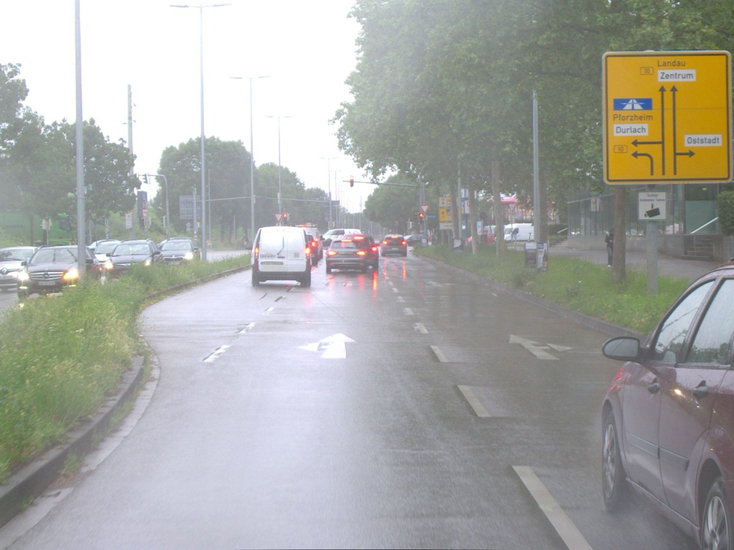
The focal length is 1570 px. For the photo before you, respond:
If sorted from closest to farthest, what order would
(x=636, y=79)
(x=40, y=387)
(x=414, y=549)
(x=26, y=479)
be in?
(x=414, y=549) < (x=26, y=479) < (x=40, y=387) < (x=636, y=79)

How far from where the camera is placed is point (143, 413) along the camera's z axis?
13.6 metres

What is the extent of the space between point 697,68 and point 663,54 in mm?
759

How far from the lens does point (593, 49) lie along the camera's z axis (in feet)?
105

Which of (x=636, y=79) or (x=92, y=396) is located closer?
(x=92, y=396)

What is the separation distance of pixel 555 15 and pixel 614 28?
13.0ft

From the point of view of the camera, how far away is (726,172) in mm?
31841

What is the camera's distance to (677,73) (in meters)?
31.8

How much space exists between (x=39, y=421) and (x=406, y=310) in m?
22.7

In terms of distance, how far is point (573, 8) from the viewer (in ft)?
105

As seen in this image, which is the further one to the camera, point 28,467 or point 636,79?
point 636,79

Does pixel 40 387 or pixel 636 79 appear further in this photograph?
pixel 636 79

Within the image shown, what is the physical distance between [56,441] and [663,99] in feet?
76.6

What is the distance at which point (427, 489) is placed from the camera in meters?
9.78

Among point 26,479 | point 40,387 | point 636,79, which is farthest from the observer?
point 636,79

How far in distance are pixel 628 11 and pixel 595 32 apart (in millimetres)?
965

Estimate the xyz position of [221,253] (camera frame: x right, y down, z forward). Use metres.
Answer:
(-5.56, -0.82, 59.95)

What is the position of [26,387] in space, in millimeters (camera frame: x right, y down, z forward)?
(-2081, 683, 9599)

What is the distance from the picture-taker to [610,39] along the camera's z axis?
31931 millimetres

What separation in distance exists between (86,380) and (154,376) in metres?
4.71

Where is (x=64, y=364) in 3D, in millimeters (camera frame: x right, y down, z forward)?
(-2650, 778, 13749)

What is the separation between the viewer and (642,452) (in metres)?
8.29

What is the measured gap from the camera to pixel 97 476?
33.3 ft
